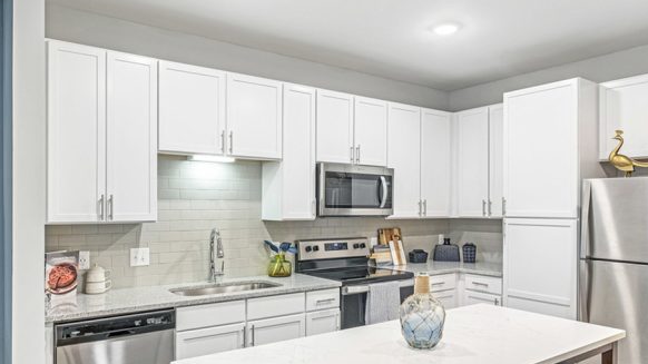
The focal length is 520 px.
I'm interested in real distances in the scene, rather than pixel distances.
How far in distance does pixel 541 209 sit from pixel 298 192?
5.91 ft

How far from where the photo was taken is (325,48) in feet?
13.4

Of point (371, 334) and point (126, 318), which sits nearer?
point (371, 334)

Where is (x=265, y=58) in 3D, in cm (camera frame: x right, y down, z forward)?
(-46, -96, 418)

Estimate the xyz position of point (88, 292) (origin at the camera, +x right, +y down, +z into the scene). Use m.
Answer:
(-1.46, 0.69, 3.19)

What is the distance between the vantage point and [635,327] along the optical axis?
10.3 ft

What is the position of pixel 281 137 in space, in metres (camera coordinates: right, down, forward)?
(-0.31, -0.32, 3.83)

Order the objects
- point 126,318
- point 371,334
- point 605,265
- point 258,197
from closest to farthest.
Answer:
point 371,334 < point 126,318 < point 605,265 < point 258,197

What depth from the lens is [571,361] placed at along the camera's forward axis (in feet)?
6.75

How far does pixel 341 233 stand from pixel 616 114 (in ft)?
7.53

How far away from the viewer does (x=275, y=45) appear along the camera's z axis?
13.2 feet

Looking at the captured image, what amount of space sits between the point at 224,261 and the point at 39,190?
62.3 inches

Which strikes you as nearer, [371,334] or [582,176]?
[371,334]

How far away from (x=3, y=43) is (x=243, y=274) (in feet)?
6.94

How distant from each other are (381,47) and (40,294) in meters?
2.87

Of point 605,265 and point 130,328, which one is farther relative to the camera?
point 605,265

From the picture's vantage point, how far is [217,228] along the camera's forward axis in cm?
383

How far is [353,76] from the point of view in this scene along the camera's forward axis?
4.74m

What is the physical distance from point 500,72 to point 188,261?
3.18 m

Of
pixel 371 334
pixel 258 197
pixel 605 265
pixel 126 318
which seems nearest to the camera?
pixel 371 334

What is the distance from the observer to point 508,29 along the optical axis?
3638 millimetres

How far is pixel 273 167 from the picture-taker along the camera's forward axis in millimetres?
3932

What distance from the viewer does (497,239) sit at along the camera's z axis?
488 cm
